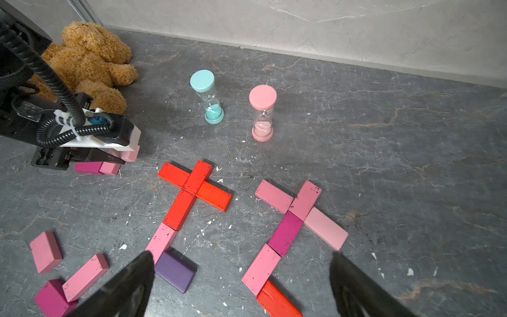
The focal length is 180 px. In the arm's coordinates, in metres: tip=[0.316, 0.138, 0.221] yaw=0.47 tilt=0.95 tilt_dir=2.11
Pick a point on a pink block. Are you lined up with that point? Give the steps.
Pink block: at (78, 284)
Going straight down, the gripper lands at: (256, 258)
Error right in the image ~ -0.282 m
Error up in the image ~ -0.037 m
Image right, in the arm's axes = (cos(yaw), sin(yaw)) = (cos(0.47), sin(0.47)) = (0.892, 0.453)
Image up, in the arm's axes = (-sin(yaw), cos(yaw)) = (-0.453, 0.892)
Move = error right * image right + error up * image up = -0.282 * (0.892, 0.453) + (-0.037) * (-0.453, 0.892) = (-0.235, -0.161) m
Goal = tip + move = (0.316, 0.138) + (-0.235, -0.161) = (0.081, -0.023) m
Length of the move = sqrt((-0.235)**2 + (-0.161)**2) = 0.285 m
Lined up (within 0.02 m)? 0.285 >= 0.02, so no
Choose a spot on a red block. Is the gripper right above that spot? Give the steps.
Red block: at (185, 199)
Going straight down, the gripper lands at: (256, 258)
Error right in the image ~ -0.123 m
Error up in the image ~ 0.085 m
Image right, in the arm's axes = (cos(yaw), sin(yaw)) = (cos(0.47), sin(0.47)) = (0.892, 0.453)
Image up, in the arm's axes = (-sin(yaw), cos(yaw)) = (-0.453, 0.892)
Move = error right * image right + error up * image up = -0.123 * (0.892, 0.453) + 0.085 * (-0.453, 0.892) = (-0.148, 0.020) m
Goal = tip + move = (0.316, 0.138) + (-0.148, 0.020) = (0.168, 0.158) m
Length of the move = sqrt((-0.148)**2 + 0.020**2) = 0.149 m
Lined up (within 0.02 m)? 0.149 >= 0.02, so no
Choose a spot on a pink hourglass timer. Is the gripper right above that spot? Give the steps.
Pink hourglass timer: at (263, 94)
Going straight down, the gripper lands at: (256, 258)
Error right in the image ~ 0.018 m
Error up in the image ~ 0.219 m
Image right, in the arm's axes = (cos(yaw), sin(yaw)) = (cos(0.47), sin(0.47)) = (0.892, 0.453)
Image up, in the arm's axes = (-sin(yaw), cos(yaw)) = (-0.453, 0.892)
Move = error right * image right + error up * image up = 0.018 * (0.892, 0.453) + 0.219 * (-0.453, 0.892) = (-0.083, 0.204) m
Goal = tip + move = (0.316, 0.138) + (-0.083, 0.204) = (0.233, 0.342) m
Length of the move = sqrt((-0.083)**2 + 0.204**2) = 0.220 m
Lined up (within 0.02 m)? 0.220 >= 0.02, so no
